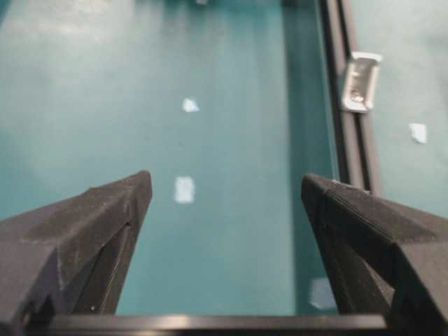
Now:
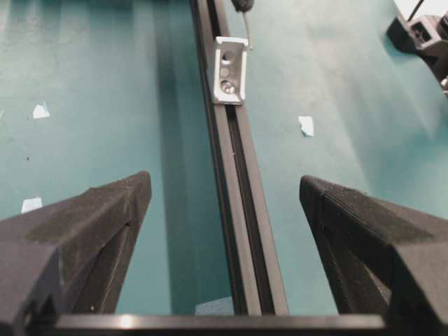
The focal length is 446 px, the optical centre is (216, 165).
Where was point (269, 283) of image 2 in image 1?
hidden
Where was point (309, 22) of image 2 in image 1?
[427, 30]
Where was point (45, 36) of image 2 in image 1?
[191, 36]
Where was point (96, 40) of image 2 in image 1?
[233, 42]
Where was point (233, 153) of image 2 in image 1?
[357, 156]
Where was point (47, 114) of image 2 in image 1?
[195, 107]
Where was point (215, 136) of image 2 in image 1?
[341, 139]
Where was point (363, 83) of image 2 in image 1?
out of view
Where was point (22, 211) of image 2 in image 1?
[177, 187]
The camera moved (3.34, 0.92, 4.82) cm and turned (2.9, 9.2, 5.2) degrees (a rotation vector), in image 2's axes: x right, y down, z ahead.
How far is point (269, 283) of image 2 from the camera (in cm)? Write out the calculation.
Match in image 1: hidden, so can't triangulate
Depth: about 20.3 cm
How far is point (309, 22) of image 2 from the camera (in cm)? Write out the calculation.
Match in image 1: (427, 30)
Lens distortion: small
Corrected for the turn = (427, 30) rotated by (-2.9, -9.2, -5.2) degrees = (332, 47)
Parallax in y = 47 - 22 = 25 px
Pixels from centre = 47 - 165 = -118 px
Depth = (focal length * move down - pixels from centre * move ahead) / parallax = (446 * 0.92 - (-118) * 4.82) / 25 = (410.32 - (-568.76)) / 25 = 979.08 / 25 = 39.2 cm
